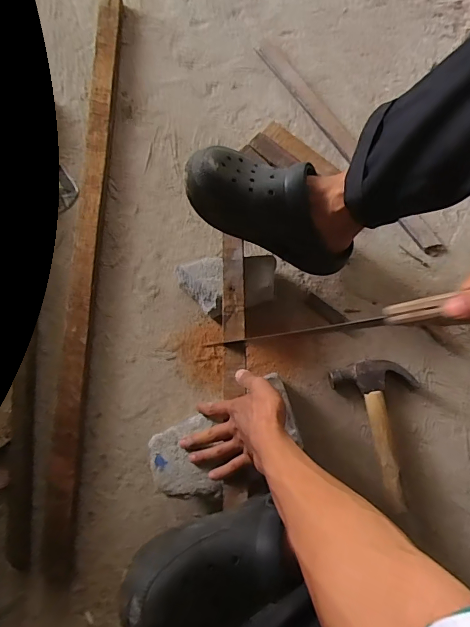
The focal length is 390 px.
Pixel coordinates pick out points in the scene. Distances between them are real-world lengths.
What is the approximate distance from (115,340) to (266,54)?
1.923 feet

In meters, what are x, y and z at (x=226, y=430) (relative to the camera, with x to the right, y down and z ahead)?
(-0.010, 0.151, 0.499)

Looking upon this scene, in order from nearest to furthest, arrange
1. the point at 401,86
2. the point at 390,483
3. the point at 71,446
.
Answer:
the point at 390,483 < the point at 71,446 < the point at 401,86

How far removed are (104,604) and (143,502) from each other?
14.6 centimetres

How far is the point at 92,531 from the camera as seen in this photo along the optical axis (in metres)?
0.585

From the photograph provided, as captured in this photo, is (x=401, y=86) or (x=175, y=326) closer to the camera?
(x=175, y=326)

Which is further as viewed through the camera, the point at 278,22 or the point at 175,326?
the point at 278,22

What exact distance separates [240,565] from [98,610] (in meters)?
0.310

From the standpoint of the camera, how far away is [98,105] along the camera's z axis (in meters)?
0.711

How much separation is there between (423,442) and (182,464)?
1.174ft

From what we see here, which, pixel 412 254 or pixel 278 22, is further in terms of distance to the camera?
pixel 278 22

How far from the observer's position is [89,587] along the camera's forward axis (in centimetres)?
57.1

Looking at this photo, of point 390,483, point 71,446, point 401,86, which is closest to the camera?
point 390,483

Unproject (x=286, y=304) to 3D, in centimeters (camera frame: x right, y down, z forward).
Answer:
(8.5, -1.4, 63.9)

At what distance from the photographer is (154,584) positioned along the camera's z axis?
1.197 ft

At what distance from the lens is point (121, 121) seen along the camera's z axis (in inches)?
28.81

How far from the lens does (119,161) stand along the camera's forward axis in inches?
28.27

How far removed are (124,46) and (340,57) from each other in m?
0.403

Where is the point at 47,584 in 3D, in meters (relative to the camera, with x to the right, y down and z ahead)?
(-0.278, 0.405, 0.586)

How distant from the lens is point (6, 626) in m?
0.567

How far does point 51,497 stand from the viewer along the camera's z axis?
591mm

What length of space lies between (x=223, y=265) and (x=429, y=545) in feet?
1.656

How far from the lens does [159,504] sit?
583 mm
